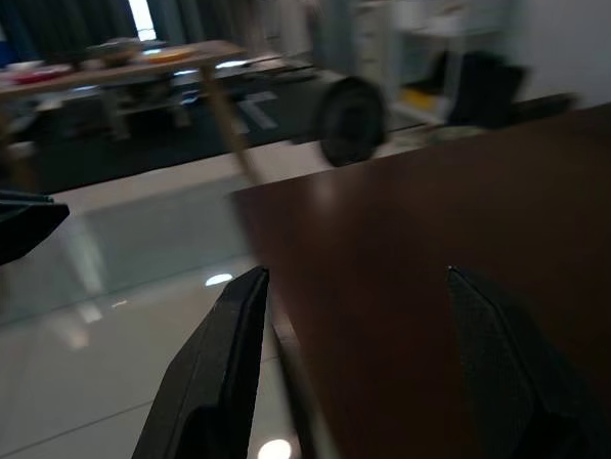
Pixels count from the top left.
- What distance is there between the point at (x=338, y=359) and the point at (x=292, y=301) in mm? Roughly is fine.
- roughly 69 millimetres
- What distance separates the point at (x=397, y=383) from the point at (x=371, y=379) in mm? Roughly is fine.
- roughly 17 millimetres
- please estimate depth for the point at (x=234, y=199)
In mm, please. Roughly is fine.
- roughly 489 millimetres
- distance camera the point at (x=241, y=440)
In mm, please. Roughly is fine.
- roughly 78 millimetres
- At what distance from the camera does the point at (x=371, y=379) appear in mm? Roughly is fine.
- roughly 263 millimetres
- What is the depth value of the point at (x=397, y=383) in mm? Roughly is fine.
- roughly 257 millimetres
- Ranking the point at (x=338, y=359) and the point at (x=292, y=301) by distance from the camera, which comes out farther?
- the point at (x=292, y=301)
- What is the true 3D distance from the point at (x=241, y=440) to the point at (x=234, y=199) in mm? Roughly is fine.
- roughly 424 millimetres
